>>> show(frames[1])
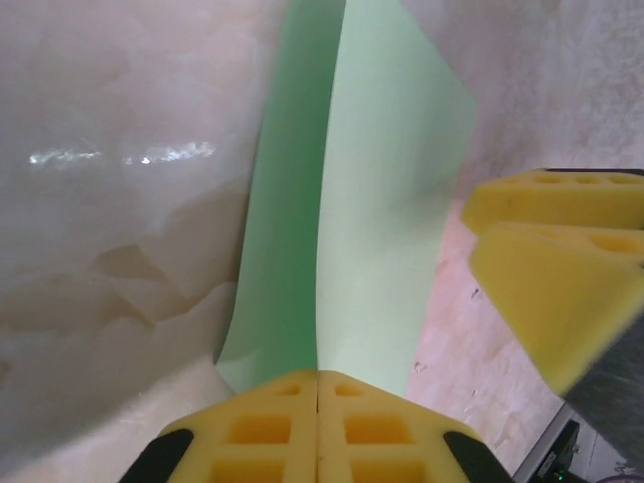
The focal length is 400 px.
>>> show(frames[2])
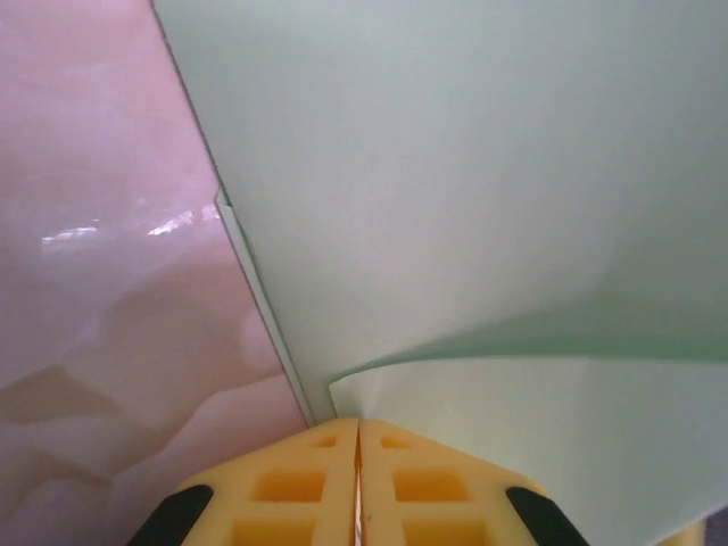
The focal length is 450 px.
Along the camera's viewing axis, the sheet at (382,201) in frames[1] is 137 mm out.
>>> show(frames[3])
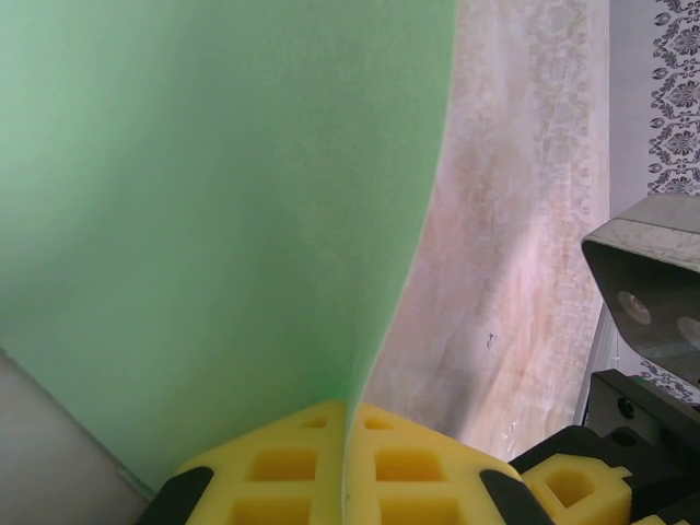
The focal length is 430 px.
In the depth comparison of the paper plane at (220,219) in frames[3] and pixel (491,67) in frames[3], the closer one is the paper plane at (220,219) in frames[3].
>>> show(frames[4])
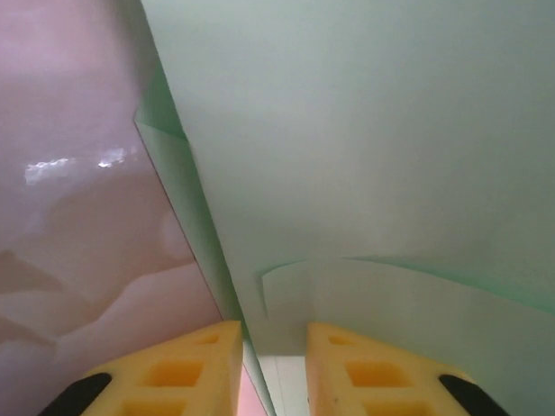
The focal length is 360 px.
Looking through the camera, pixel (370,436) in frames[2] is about 81 mm away.
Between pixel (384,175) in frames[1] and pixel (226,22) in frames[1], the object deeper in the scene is pixel (384,175) in frames[1].
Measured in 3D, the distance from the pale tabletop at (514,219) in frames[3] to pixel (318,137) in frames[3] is 154 mm.
